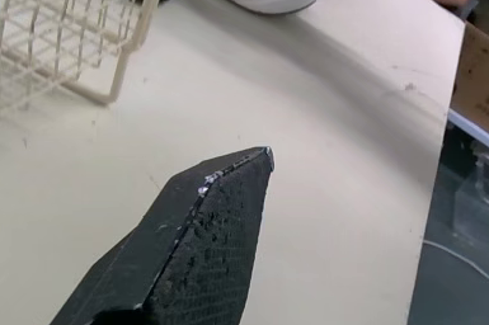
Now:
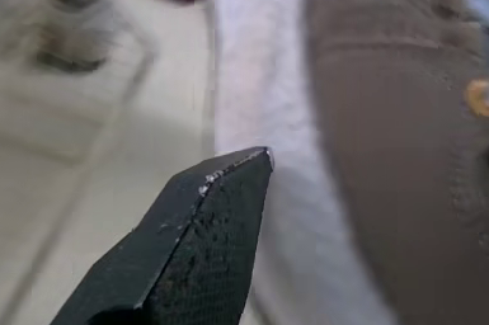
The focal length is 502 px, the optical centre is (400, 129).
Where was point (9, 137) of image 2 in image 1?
out of view
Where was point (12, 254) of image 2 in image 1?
out of view
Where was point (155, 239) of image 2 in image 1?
on the gripper
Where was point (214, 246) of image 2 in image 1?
on the gripper
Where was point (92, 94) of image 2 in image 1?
[126, 23]
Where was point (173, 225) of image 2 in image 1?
on the gripper
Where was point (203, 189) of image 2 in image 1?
on the gripper
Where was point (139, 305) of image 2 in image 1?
on the gripper
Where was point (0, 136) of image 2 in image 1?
out of view
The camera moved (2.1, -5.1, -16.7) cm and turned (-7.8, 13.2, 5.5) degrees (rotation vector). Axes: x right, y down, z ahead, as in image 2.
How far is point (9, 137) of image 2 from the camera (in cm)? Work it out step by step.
Same point in image 1: out of view, so can't triangulate
Depth ~ 33.6 cm
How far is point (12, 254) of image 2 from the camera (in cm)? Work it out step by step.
Same point in image 1: out of view, so can't triangulate
Depth ~ 28.6 cm
